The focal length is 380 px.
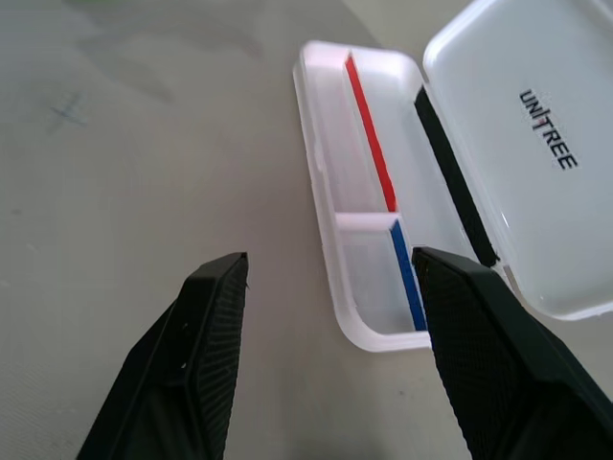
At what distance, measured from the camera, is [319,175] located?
23.0 centimetres

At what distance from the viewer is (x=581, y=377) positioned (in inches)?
2.29

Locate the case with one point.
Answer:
(420, 193)

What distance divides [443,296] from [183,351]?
2.18 inches

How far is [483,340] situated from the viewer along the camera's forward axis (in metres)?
0.067

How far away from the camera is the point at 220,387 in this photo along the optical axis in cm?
7.3

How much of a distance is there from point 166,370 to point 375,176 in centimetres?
21.8

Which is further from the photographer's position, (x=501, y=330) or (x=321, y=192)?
(x=321, y=192)

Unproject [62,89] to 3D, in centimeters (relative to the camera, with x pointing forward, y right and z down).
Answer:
(23.8, -15.2, -8.9)

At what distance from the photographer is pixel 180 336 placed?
0.065 m

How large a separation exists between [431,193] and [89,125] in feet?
0.720

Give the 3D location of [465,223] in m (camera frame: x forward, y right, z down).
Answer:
(0.246, 0.107, -0.004)

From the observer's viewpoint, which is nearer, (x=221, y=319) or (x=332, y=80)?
(x=221, y=319)

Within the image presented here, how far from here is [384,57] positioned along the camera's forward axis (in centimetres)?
30.6

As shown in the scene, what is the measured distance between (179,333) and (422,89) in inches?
11.45

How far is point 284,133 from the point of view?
0.258 m

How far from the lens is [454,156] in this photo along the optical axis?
263mm

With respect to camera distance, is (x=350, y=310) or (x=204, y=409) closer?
(x=204, y=409)
